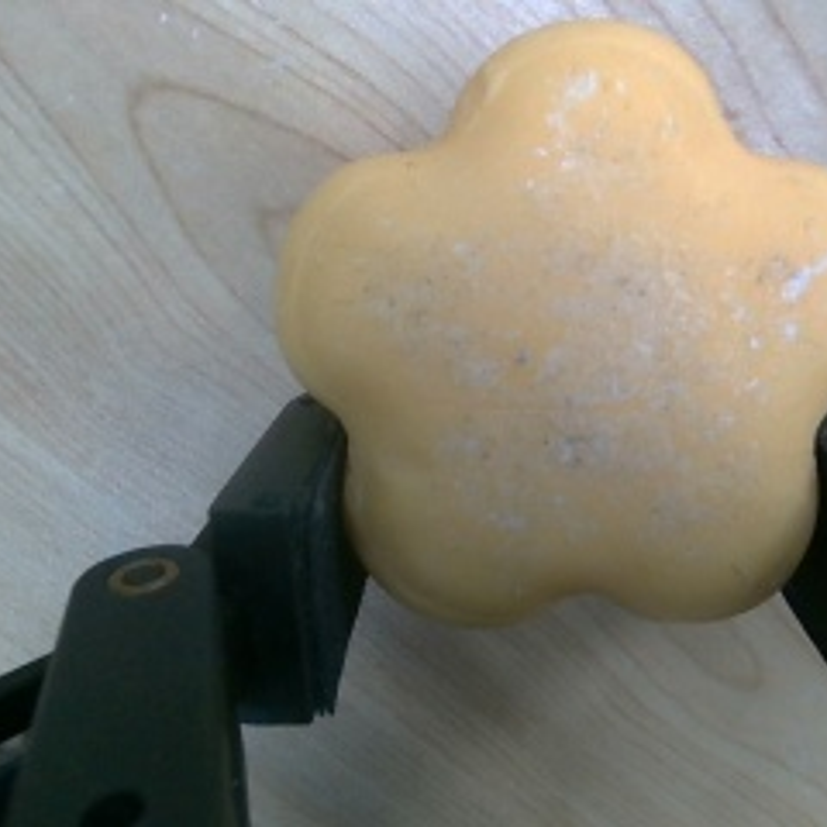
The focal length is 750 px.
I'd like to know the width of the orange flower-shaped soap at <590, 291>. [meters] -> Roughly 0.060 m.
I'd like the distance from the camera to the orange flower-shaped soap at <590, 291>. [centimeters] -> The camera is 6.9 cm from the orange flower-shaped soap at <590, 291>.
